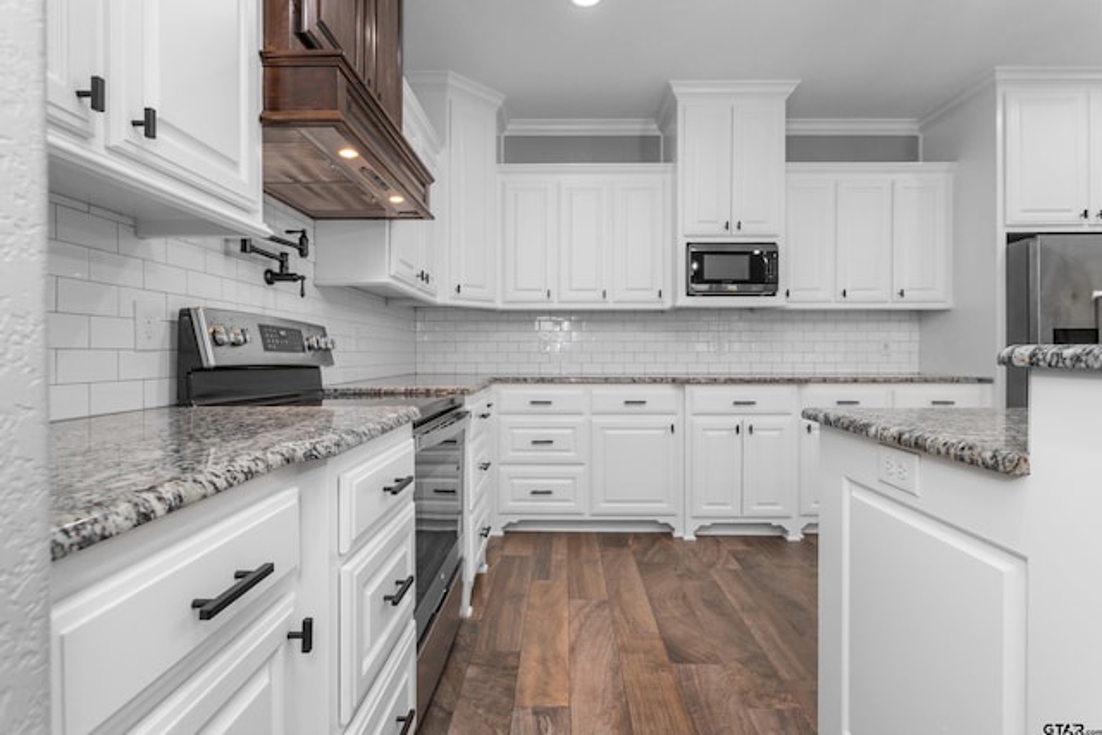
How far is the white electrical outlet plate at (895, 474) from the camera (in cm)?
120.7
